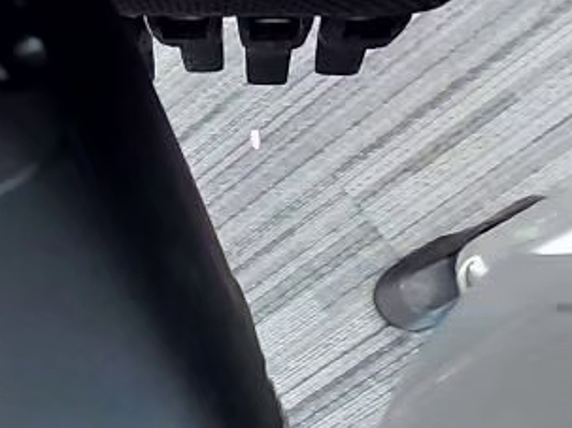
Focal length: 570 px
true distance the spot at pixel (x=395, y=417) to the spot at pixel (x=306, y=289) = 422 mm
depth at the spot at pixel (x=538, y=364) = 173 mm
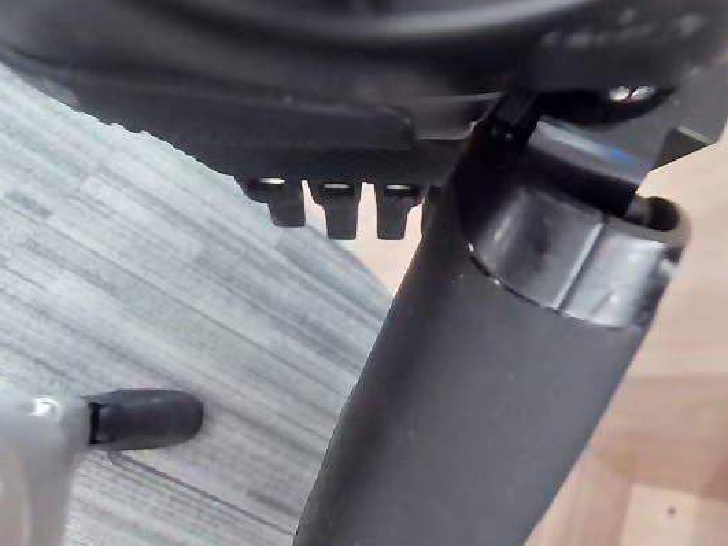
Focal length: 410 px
true distance the spot at pixel (x=714, y=406) to the spot at pixel (x=136, y=137) = 747 mm
depth at the spot at pixel (x=23, y=135) = 558 mm
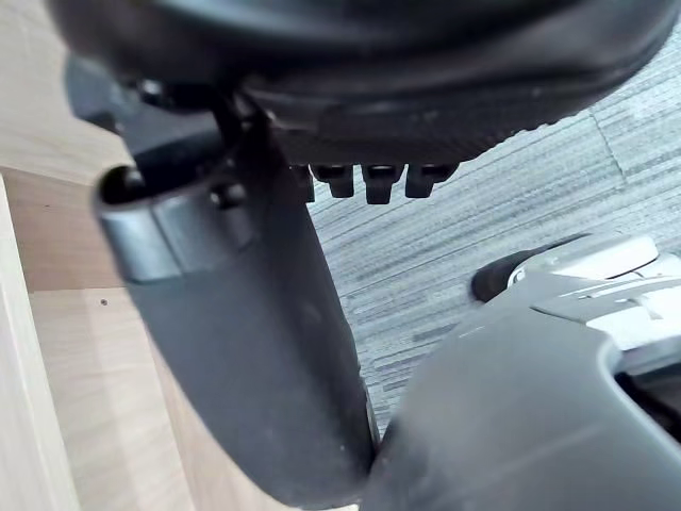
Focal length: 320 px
true distance the spot at pixel (x=353, y=329) to the spot at pixel (x=329, y=440) = 572 mm
depth at the spot at pixel (x=483, y=401) = 79 mm
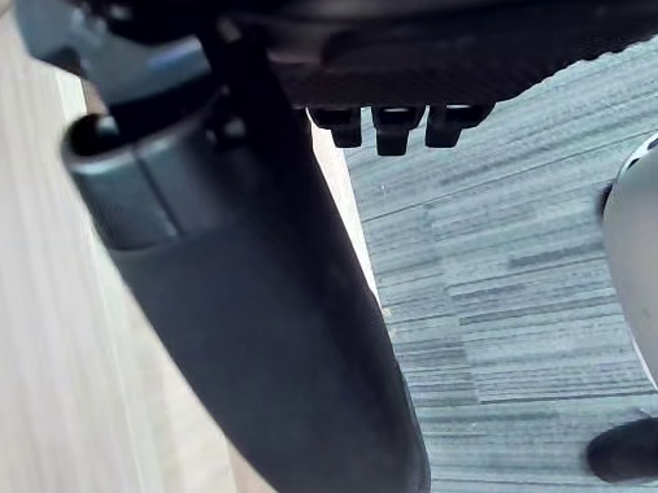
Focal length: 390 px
true distance the spot at pixel (x=81, y=210) to the spot at pixel (x=13, y=417) = 203 mm
depth at the spot at pixel (x=13, y=417) = 340 mm
